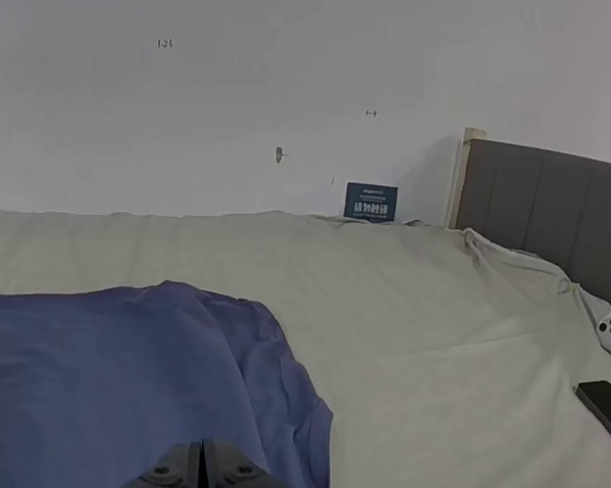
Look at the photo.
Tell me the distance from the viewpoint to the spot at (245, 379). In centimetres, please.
37.4
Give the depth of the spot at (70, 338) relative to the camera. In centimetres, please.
38.2
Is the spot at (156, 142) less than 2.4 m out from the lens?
yes
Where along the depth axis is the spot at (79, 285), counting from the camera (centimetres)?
52.6
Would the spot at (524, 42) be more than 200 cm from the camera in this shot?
no
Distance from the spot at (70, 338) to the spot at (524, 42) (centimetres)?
164.7
